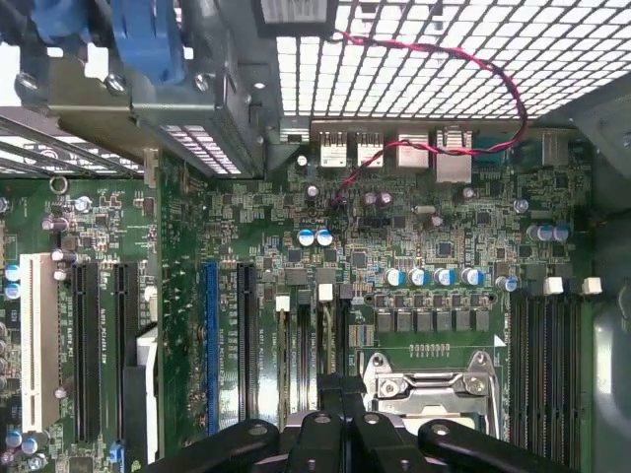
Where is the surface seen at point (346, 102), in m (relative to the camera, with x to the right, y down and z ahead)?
(0.013, -0.054, 0.150)

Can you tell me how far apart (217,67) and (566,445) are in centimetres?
24.9

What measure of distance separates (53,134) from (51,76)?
0.04 m

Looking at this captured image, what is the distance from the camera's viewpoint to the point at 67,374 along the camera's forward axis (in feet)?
0.65

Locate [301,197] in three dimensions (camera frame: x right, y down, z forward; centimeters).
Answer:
(-0.7, -2.3, 20.4)

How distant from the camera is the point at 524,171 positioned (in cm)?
20.3

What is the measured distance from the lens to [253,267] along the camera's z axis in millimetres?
199

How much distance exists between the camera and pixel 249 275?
0.654ft

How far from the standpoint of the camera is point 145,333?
0.478ft

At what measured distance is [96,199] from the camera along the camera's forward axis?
20.0 cm

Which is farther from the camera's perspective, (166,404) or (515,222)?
(515,222)

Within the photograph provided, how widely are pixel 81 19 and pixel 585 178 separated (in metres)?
0.24

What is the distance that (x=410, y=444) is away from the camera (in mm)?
95

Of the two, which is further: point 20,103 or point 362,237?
point 362,237

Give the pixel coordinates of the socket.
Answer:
(430, 393)

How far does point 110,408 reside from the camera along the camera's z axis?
7.89 inches

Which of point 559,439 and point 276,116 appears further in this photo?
point 559,439

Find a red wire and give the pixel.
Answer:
[454, 51]
